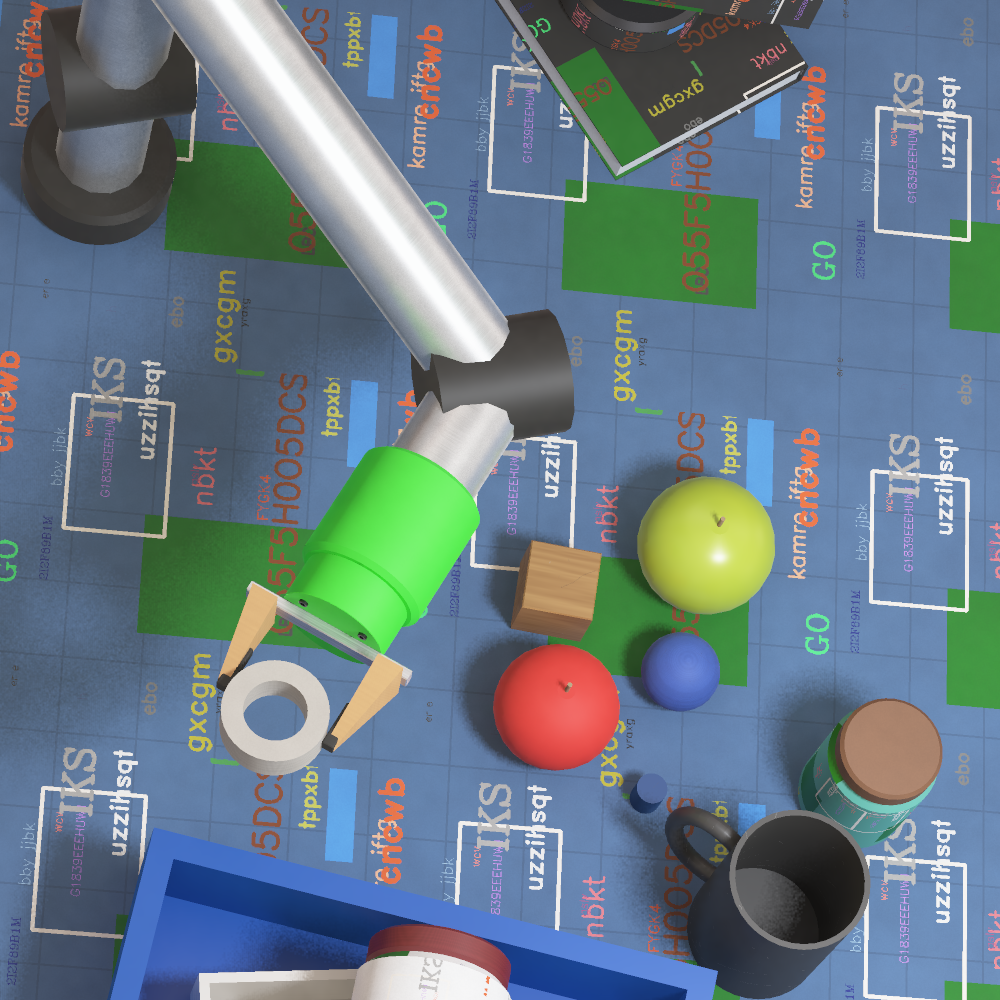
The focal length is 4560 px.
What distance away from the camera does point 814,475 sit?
2.537 metres

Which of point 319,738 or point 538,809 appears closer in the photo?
point 319,738

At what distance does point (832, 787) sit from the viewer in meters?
2.404

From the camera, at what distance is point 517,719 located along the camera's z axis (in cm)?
240.8

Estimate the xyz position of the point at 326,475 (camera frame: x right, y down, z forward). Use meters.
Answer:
(-0.095, -0.013, 2.490)

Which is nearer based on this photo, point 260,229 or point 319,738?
point 319,738

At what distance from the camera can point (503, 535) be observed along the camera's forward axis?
2.495 meters

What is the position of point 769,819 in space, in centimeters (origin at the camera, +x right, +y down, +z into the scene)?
(13.9, 16.5, 234.9)

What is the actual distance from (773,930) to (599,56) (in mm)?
509

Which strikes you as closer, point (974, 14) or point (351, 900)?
point (351, 900)

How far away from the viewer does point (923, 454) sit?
255.2cm

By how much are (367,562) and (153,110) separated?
0.286 m

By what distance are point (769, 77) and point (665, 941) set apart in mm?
506

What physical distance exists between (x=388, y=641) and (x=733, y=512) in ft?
0.855

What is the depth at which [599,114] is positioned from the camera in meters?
2.567

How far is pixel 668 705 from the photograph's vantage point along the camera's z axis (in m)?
2.453

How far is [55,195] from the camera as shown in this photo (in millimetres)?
2482

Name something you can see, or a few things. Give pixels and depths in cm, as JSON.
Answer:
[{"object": "ball", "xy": [680, 671], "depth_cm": 244.1}, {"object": "cap", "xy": [648, 793], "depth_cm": 243.7}]
